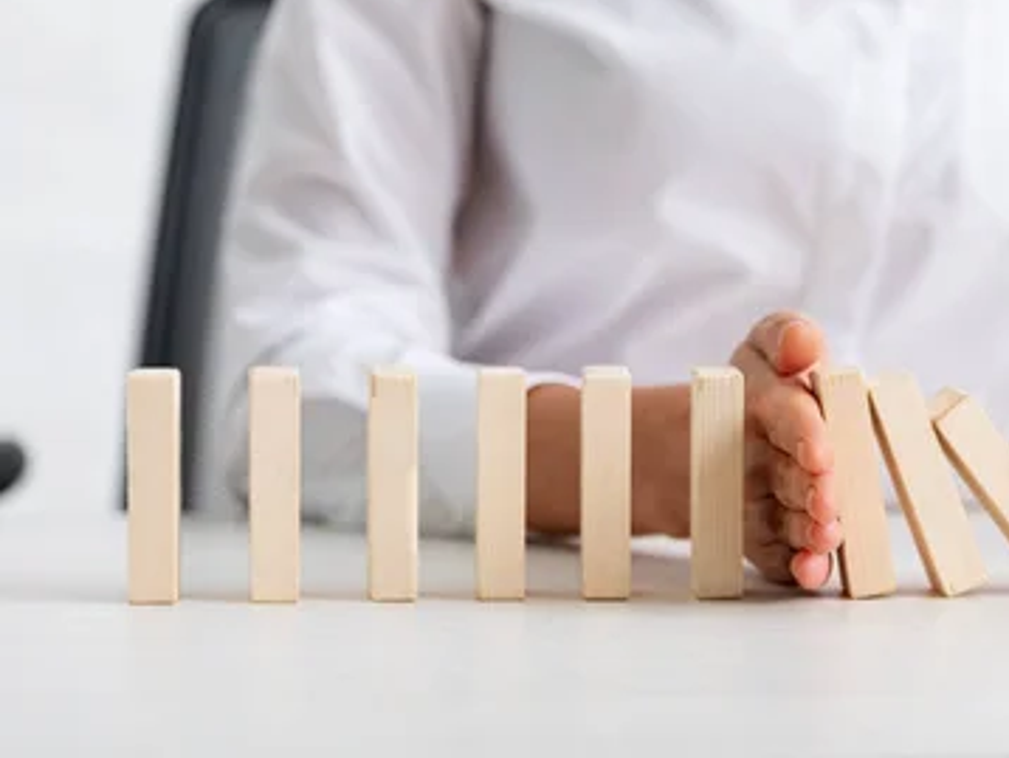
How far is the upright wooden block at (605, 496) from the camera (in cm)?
134.5
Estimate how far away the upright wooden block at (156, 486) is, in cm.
132.8
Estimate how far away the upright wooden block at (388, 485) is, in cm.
133.5
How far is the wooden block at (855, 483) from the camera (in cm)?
135.0
